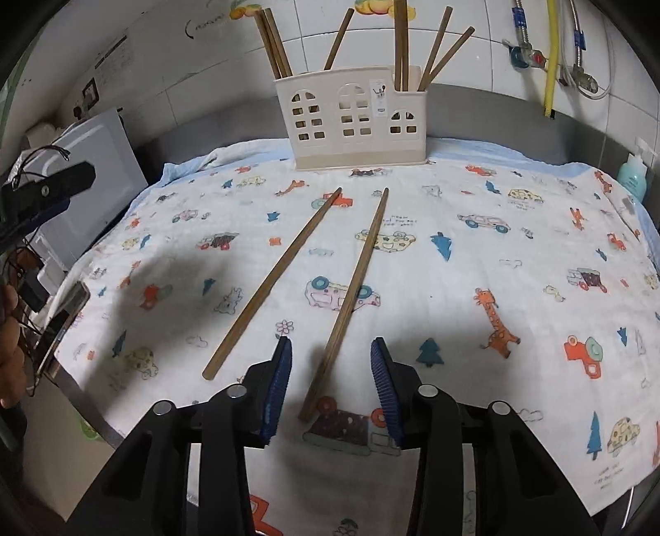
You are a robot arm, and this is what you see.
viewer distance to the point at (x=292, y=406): 13.0 cm.
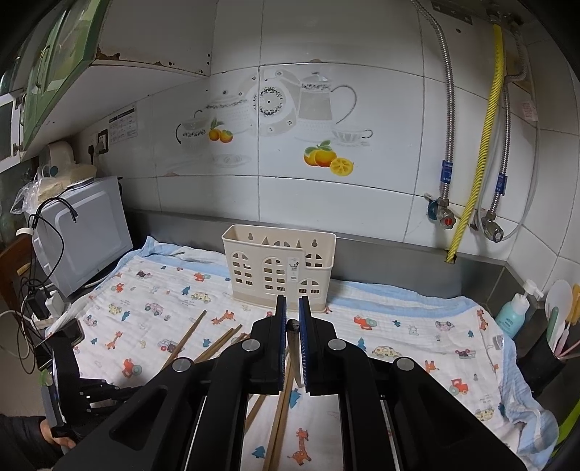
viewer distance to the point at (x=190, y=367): 6.3 cm.
